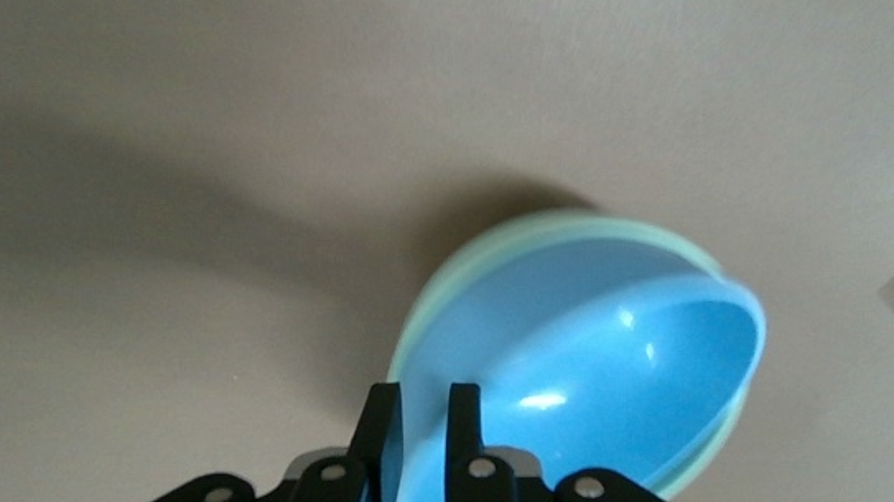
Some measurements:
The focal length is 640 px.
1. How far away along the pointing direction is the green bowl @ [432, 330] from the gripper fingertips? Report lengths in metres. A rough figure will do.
0.04 metres
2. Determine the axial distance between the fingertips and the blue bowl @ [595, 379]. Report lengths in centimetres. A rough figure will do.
9 centimetres
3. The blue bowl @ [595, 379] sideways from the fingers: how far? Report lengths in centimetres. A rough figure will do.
right by 6 centimetres
